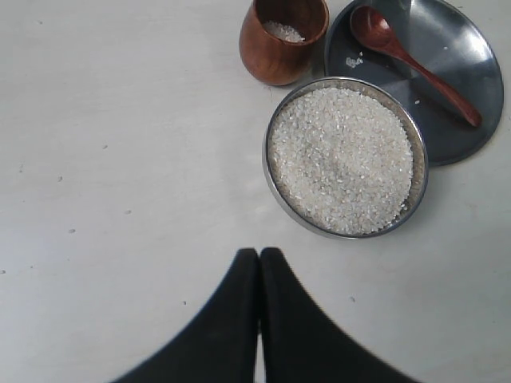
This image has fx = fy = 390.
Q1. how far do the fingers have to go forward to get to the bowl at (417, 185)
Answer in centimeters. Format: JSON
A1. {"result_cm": 19.9}

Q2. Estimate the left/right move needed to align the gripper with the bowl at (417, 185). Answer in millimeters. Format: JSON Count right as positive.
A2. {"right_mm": 132}

